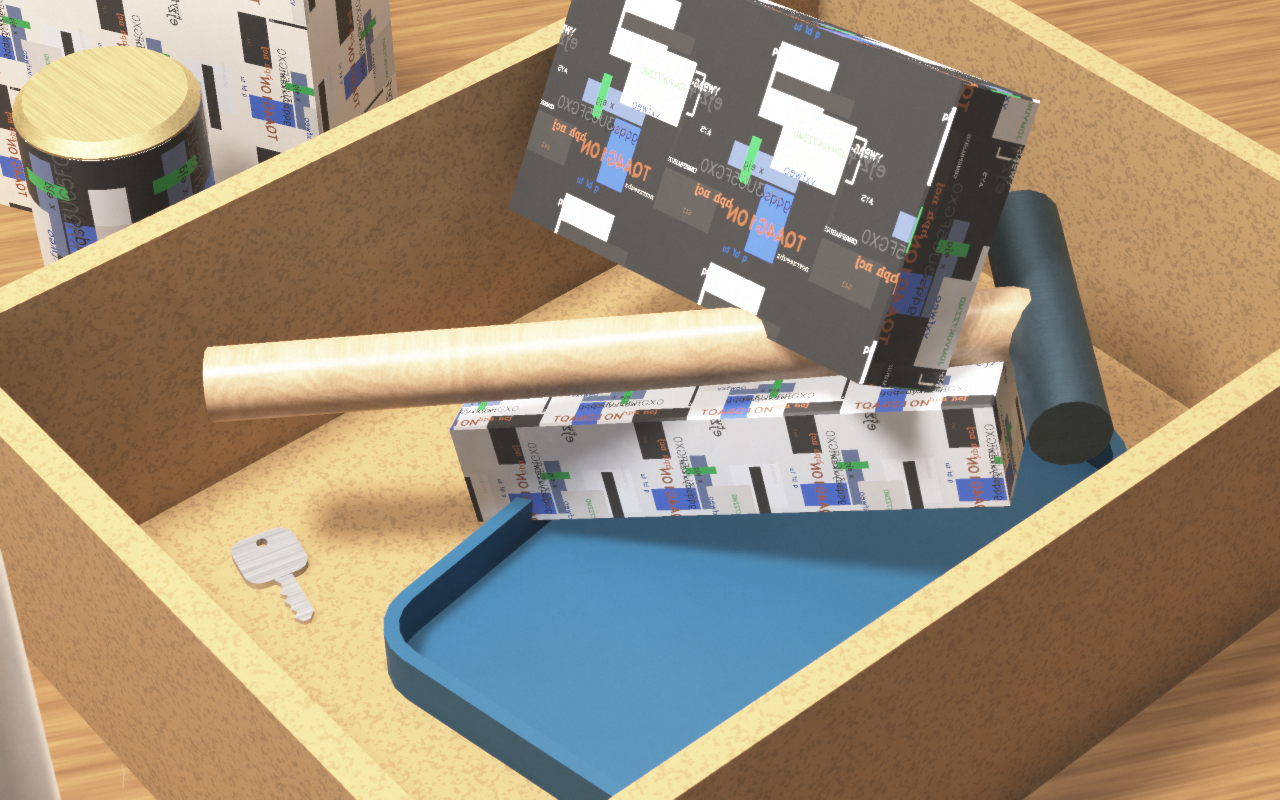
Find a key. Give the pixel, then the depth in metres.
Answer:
(275, 567), 0.890 metres

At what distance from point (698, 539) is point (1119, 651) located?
16.1cm

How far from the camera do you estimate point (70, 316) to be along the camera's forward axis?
0.837m

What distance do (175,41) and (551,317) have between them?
0.578ft

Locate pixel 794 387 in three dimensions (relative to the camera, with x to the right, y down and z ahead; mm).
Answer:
(51, -4, 853)

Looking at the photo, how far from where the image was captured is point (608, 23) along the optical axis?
0.893 metres

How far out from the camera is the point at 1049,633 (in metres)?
0.767

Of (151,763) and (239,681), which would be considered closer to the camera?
(239,681)

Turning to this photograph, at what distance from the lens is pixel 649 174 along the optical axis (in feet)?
2.865

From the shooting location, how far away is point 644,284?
1.006 metres

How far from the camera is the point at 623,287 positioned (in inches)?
39.55

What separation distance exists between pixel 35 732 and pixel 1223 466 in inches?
17.06

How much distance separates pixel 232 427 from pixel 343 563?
2.63 inches

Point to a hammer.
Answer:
(689, 353)

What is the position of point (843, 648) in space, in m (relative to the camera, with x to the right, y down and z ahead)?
(0.056, 0.069, 0.706)

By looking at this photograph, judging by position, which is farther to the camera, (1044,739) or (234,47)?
(234,47)

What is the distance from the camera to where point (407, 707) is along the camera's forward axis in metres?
0.846

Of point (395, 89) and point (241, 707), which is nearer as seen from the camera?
point (241, 707)

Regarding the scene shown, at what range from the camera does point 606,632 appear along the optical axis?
865 millimetres
